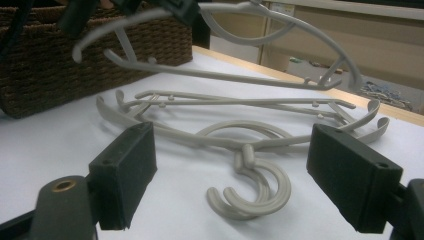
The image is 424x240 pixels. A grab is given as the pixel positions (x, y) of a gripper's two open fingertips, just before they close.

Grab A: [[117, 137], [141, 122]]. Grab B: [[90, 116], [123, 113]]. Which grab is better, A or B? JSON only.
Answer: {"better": "B", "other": "off_balance"}

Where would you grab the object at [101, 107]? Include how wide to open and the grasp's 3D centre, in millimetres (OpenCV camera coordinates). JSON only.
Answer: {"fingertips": [[96, 124], [121, 111]], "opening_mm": 42, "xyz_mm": [-153, -3, 326]}

